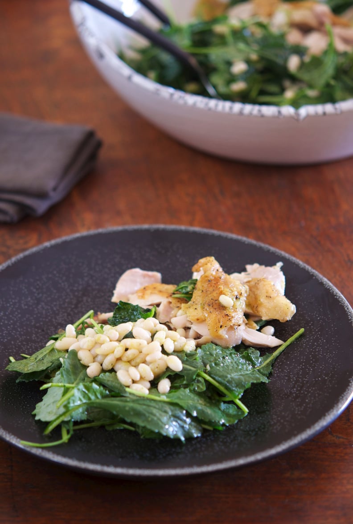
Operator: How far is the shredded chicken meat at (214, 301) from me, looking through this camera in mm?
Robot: 662 mm
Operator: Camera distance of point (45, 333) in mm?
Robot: 704 mm
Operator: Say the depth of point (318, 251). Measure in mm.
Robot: 825 mm
